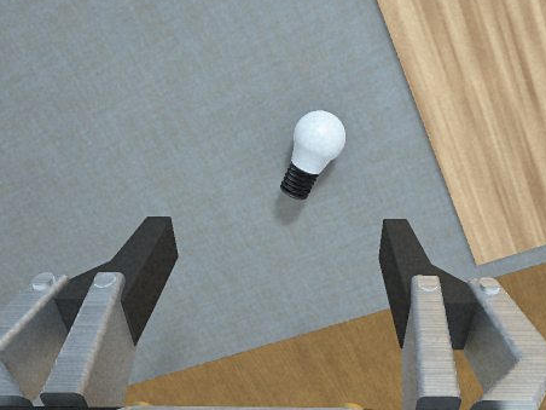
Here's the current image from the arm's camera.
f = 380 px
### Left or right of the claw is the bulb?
Right.

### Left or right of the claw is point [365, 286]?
Right.

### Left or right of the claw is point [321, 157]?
Right.

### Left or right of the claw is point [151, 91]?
Left.

